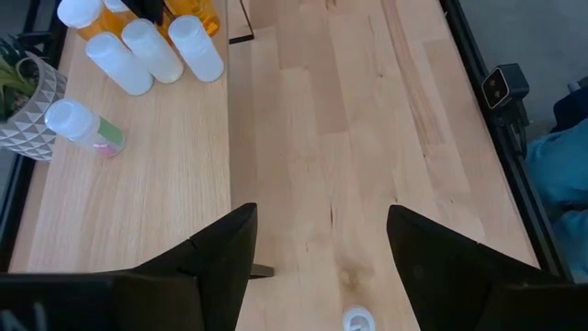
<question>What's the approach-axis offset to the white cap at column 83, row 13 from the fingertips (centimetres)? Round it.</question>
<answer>About 23 centimetres</answer>
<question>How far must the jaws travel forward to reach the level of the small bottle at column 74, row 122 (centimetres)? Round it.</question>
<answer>About 15 centimetres</answer>
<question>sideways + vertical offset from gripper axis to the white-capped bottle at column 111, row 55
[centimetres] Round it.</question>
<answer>Left 19 centimetres, up 6 centimetres</answer>
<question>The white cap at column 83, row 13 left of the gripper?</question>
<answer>Yes</answer>
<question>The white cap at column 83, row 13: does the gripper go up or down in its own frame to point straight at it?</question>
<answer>Up</answer>
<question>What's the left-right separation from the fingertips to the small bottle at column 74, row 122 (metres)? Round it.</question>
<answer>Left 0.20 metres</answer>
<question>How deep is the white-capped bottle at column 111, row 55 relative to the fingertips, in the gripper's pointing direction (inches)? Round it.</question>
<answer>About 8 inches</answer>
